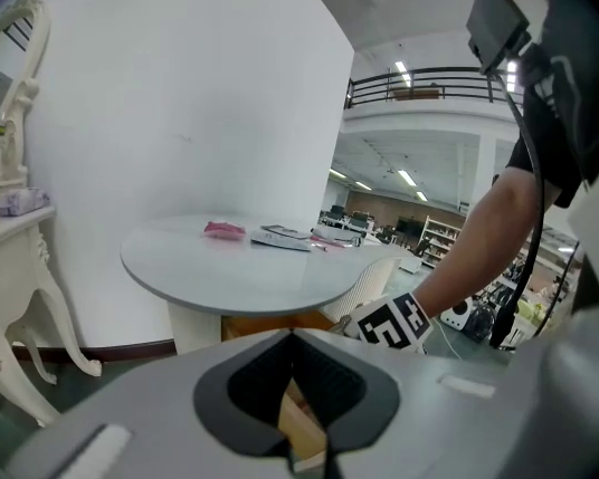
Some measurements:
Prompt: Does this frame include the table? Return JSON.
Response: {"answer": true}

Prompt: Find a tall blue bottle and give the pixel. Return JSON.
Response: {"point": null}

